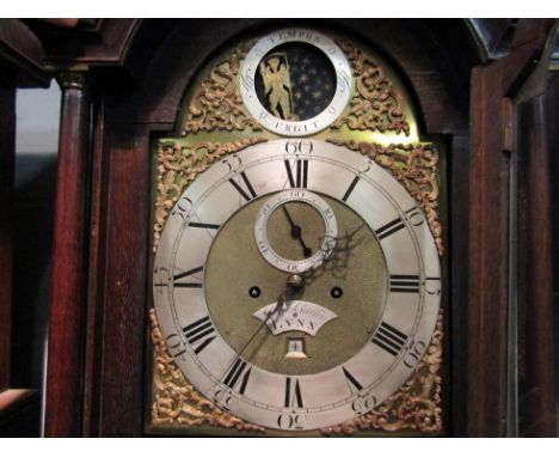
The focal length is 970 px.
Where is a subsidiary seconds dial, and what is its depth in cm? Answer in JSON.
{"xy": [298, 230], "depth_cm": 102.1}
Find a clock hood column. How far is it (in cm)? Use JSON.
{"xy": [69, 262], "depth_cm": 95.6}
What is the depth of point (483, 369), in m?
0.933
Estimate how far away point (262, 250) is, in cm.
102.2
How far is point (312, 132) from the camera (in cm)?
103.4
